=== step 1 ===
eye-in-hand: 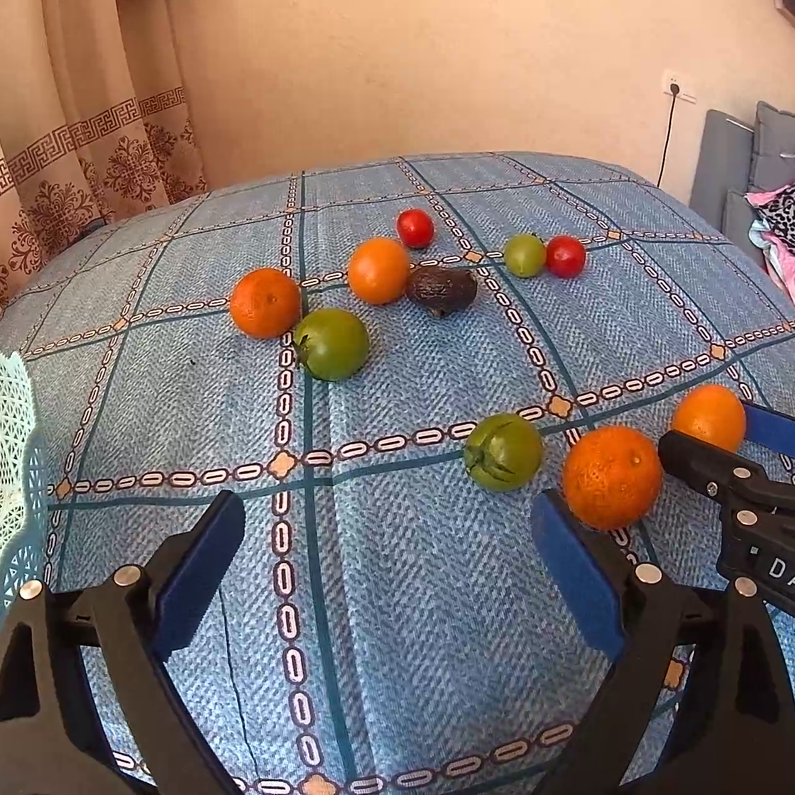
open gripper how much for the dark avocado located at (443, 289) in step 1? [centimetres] 2.5
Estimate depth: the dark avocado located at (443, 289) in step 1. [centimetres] 18.7
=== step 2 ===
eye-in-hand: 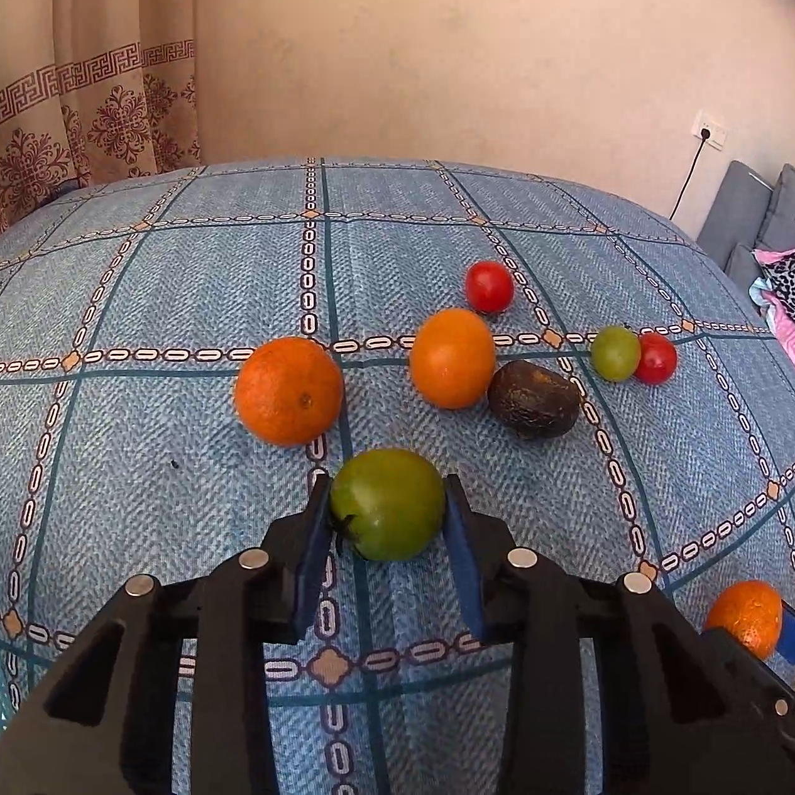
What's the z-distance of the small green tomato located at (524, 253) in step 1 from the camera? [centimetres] 21.5
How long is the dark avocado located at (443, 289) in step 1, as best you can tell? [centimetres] 3.6
